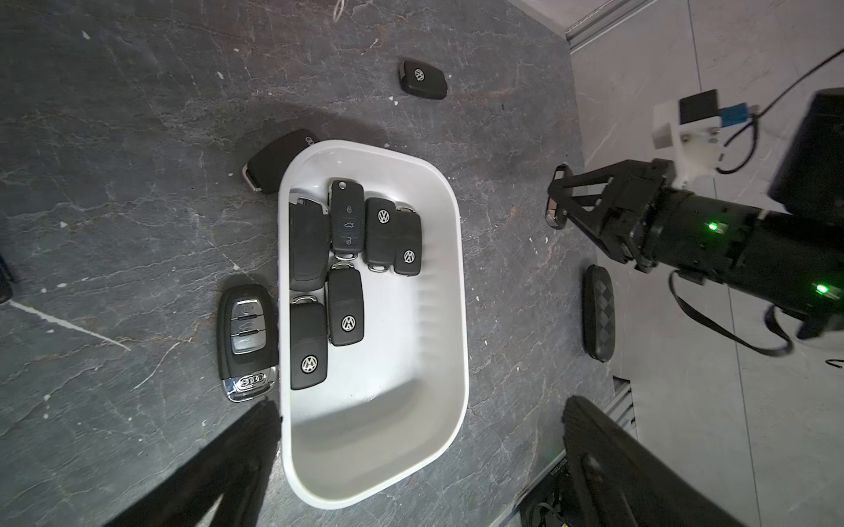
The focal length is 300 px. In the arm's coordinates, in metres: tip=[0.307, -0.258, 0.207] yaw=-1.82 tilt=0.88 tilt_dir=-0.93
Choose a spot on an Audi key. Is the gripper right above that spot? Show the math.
Audi key: at (249, 338)
Where the gripper would land: (286, 353)
Gap right in the picture: about -0.026 m
Gap up in the picture: about 0.011 m
Picture right, in the arm's axes = (cos(yaw), sin(yaw)) = (cos(-1.82), sin(-1.82)) = (-0.247, -0.969)
Picture up, in the arm's axes = (-sin(yaw), cos(yaw)) = (0.969, -0.247)
Move = gap right * picture right + gap up * picture up = -0.026 * (-0.247, -0.969) + 0.011 * (0.969, -0.247) = (0.017, 0.022) m
Target = tip + move = (0.307, -0.258) + (0.017, 0.022) = (0.324, -0.236) m
Length of the move = sqrt(0.017^2 + 0.022^2) = 0.028 m
Lined up (within 0.02 m)? 0.028 >= 0.02, so no
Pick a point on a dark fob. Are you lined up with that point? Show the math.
Dark fob: at (278, 160)
Where the gripper would land: (286, 353)
Gap right in the picture: about -0.018 m
Gap up in the picture: about 0.143 m
Picture right, in the arm's axes = (cos(yaw), sin(yaw)) = (cos(-1.82), sin(-1.82)) = (-0.247, -0.969)
Picture up, in the arm's axes = (-sin(yaw), cos(yaw)) = (0.969, -0.247)
Move = gap right * picture right + gap up * picture up = -0.018 * (-0.247, -0.969) + 0.143 * (0.969, -0.247) = (0.143, -0.018) m
Target = tip + move = (0.307, -0.258) + (0.143, -0.018) = (0.450, -0.276) m
Length of the move = sqrt(0.143^2 + (-0.018)^2) = 0.144 m
Lined up (within 0.02 m)? 0.144 >= 0.02, so no
